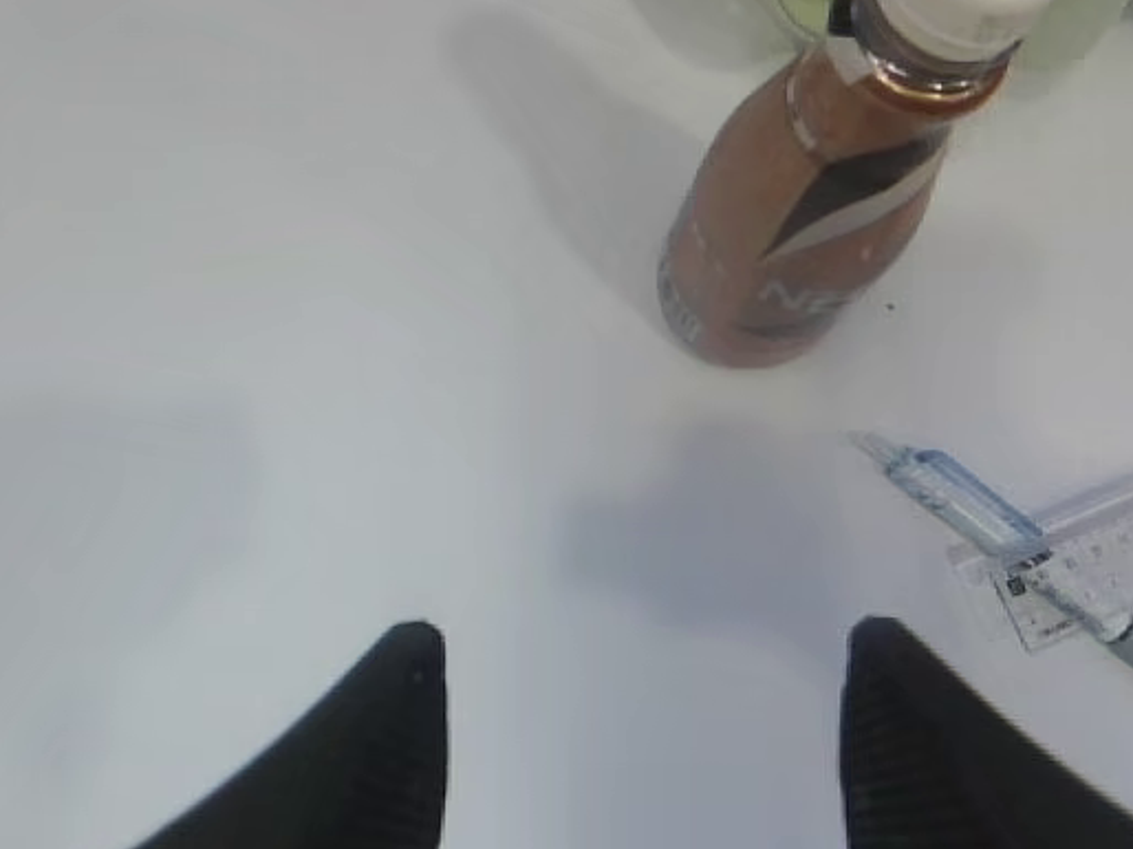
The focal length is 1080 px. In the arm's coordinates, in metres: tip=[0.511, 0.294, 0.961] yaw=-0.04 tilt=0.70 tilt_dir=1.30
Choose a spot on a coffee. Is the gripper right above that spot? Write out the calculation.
Coffee: at (838, 164)
Where the gripper would land: (500, 736)
Gap right in the picture ≈ 0.058 m
Gap up in the picture ≈ 0.118 m
Picture right, in the arm's axes = (cos(yaw), sin(yaw)) = (cos(-0.04), sin(-0.04)) = (0.999, -0.040)
Picture up, in the arm's axes = (-sin(yaw), cos(yaw)) = (0.040, 0.999)
Move = gap right · picture right + gap up · picture up = 0.058 · (0.999, -0.040) + 0.118 · (0.040, 0.999) = (0.063, 0.116) m
Target = tip + move = (0.511, 0.294) + (0.063, 0.116) = (0.574, 0.410) m
Length of the move = √(0.063² + 0.116²) = 0.132 m
Lined up (within 0.02 m)? 0.132 ≥ 0.02, so no
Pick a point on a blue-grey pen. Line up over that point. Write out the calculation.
Blue-grey pen: at (1067, 605)
Where the gripper would land: (500, 736)
Gap right in the picture ≈ 0.167 m
Gap up in the picture ≈ 0.041 m
Picture right, in the arm's axes = (cos(yaw), sin(yaw)) = (cos(-0.04), sin(-0.04)) = (0.999, -0.040)
Picture up, in the arm's axes = (-sin(yaw), cos(yaw)) = (0.040, 0.999)
Move = gap right · picture right + gap up · picture up = 0.167 · (0.999, -0.040) + 0.041 · (0.040, 0.999) = (0.168, 0.034) m
Target = tip + move = (0.511, 0.294) + (0.168, 0.034) = (0.679, 0.328) m
Length of the move = √(0.168² + 0.034²) = 0.171 m
Already lined up (within 0.02 m)? 0.171 ≥ 0.02, so no
